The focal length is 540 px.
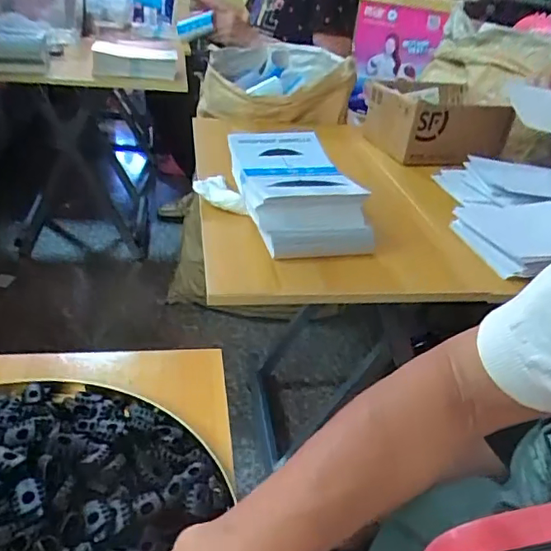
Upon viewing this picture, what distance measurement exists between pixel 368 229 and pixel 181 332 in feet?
2.860

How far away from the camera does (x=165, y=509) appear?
1.070ft

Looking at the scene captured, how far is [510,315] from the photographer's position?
30.6cm

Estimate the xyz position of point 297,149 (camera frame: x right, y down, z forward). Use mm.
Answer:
(29, -165, 702)

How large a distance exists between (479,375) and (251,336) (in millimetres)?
979

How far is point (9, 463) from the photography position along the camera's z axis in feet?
1.016

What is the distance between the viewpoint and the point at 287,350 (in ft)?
4.129

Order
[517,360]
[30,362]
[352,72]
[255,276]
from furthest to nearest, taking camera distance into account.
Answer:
[352,72] > [255,276] > [30,362] > [517,360]

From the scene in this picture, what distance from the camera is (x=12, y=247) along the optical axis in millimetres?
1548

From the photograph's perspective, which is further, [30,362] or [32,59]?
[32,59]

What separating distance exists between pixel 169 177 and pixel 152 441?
1.760 meters

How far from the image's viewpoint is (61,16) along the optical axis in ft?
5.184

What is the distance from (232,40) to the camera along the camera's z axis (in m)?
1.225

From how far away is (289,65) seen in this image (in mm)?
1161

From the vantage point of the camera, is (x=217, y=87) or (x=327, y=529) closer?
(x=327, y=529)

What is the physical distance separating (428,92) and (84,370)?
0.814m

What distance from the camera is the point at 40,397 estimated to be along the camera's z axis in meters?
0.406

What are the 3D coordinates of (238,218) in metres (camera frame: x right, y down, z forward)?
(-0.047, -0.073, 0.687)

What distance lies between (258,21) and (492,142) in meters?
0.769

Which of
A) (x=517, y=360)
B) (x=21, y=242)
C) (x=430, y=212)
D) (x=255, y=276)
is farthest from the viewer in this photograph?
(x=21, y=242)

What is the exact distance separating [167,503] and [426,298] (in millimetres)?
340

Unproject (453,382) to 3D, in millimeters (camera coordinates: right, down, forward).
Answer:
(111, 67, 334)
